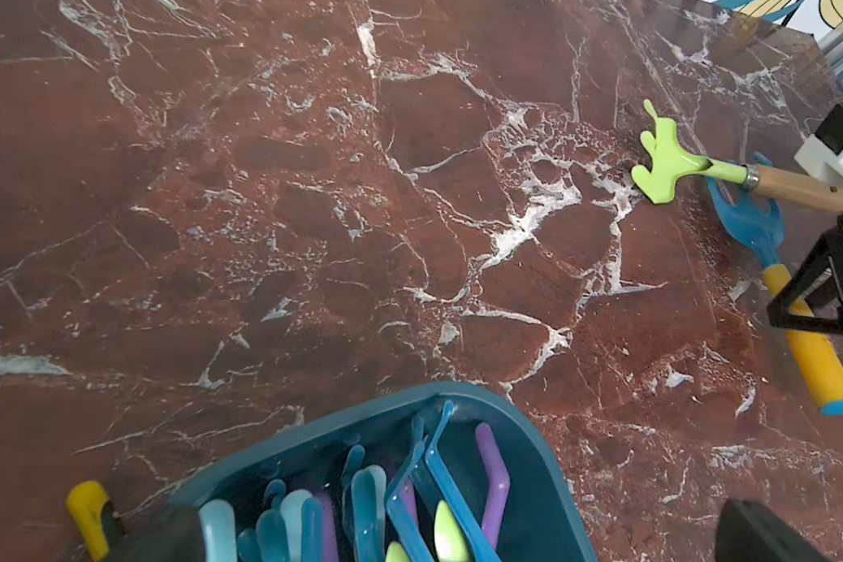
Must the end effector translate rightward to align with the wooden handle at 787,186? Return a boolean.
true
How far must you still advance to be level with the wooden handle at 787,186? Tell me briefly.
About 306 mm.
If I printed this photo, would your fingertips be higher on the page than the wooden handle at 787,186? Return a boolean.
False.
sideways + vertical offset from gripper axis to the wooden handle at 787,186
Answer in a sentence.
Move the gripper 242 mm right and 75 mm down.
